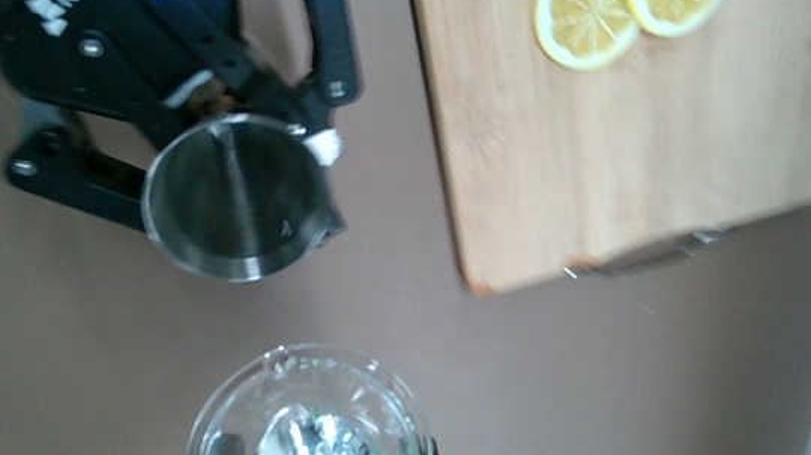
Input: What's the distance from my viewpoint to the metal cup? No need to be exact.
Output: ~17 centimeters
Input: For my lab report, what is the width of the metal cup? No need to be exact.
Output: ~5 centimeters
